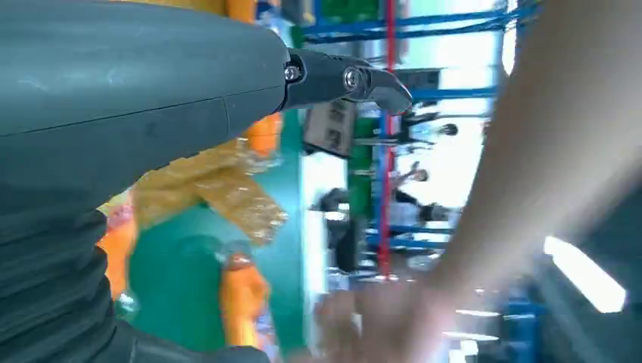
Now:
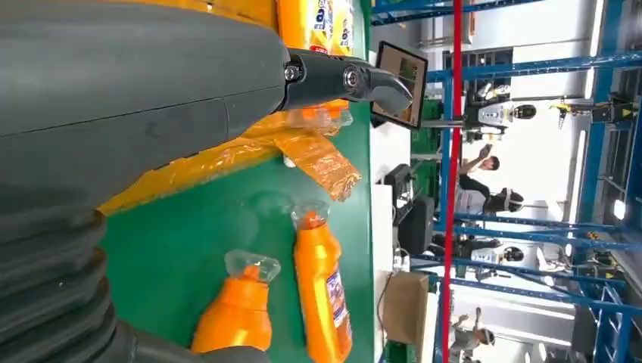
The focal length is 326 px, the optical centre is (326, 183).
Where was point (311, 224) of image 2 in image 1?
[235, 266]
